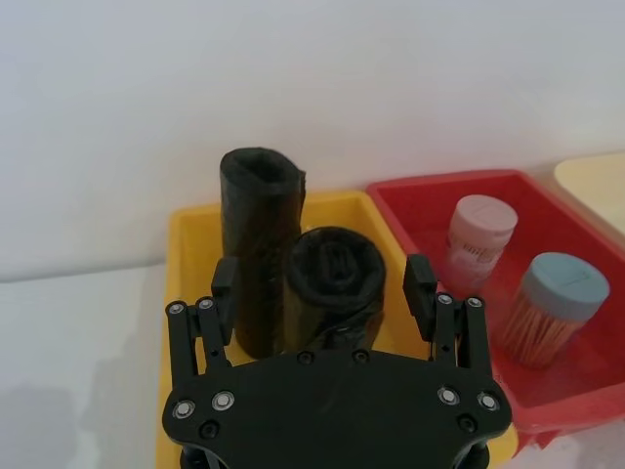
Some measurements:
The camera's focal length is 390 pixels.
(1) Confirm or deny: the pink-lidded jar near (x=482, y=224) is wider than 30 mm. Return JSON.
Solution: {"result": true}
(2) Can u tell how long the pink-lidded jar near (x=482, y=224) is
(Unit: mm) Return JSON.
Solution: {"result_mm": 96}
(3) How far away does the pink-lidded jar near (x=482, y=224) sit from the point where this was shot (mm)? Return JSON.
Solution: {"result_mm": 334}
